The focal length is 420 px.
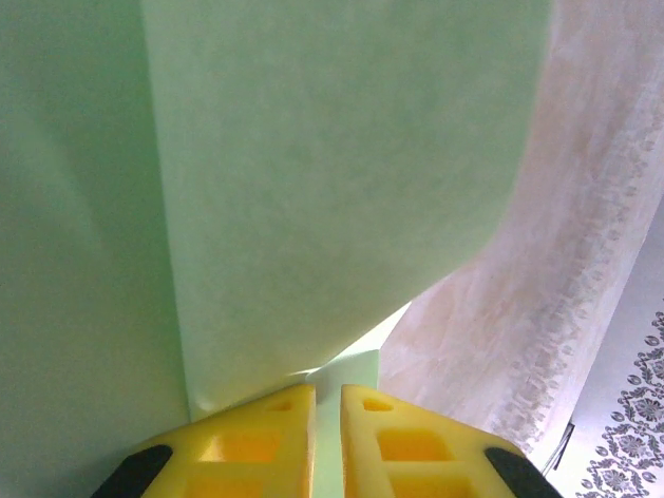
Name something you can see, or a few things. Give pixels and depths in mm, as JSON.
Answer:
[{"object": "beige table", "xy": [520, 344], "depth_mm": 220}]

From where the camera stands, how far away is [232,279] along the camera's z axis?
68 mm

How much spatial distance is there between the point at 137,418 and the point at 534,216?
158 mm

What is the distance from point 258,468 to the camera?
0.058 meters

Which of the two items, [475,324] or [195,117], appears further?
[475,324]

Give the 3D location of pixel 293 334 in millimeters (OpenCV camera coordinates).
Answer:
(-8, 17, 83)

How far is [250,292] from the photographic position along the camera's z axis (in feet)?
0.234

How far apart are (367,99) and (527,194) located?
0.336ft

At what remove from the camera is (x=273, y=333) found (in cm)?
7.9

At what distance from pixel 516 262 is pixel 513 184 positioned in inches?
1.66

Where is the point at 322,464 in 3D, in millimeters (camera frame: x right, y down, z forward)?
(-2, 56, 107)

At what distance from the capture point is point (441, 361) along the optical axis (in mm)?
146

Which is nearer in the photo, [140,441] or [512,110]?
[140,441]

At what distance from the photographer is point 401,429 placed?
7.0 centimetres

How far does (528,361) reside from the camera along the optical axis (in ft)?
0.808

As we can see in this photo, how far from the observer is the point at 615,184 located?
0.261 metres

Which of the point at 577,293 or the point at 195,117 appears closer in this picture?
the point at 195,117

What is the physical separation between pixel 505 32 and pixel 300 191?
0.240 ft
